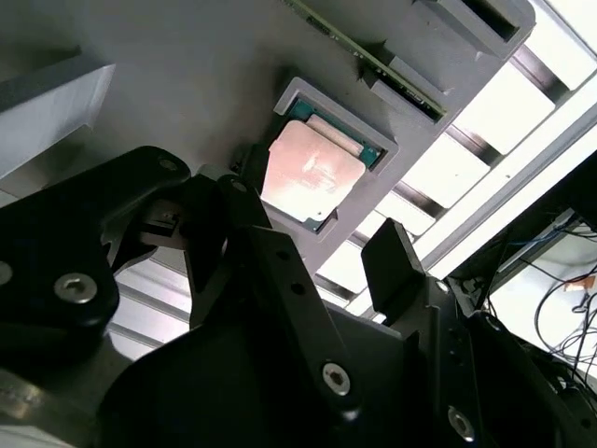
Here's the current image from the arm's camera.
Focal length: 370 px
Question: is the cpu near (312, 168) closer than 0.1 m to the camera
A) No B) Yes
Answer: A)

Question: is the point at (592, 352) closer than 3.3 m to the camera
A) Yes B) No
Answer: A)

Question: is the point at (466, 280) closer than 0.8 m to the camera
A) Yes B) No
Answer: B)

Question: is the point at (23, 169) closer than 0.1 m to the camera
A) Yes B) No
Answer: B)

Question: is the point at (166, 175) closer than 0.05 m to the camera
A) No B) Yes
Answer: A)

Question: is the point at (104, 81) closer than 0.2 m to the camera
A) No B) Yes
Answer: B)

Question: How far from the camera would you say the point at (583, 346) is?
A) 1.376 m B) 0.895 m
Answer: A)

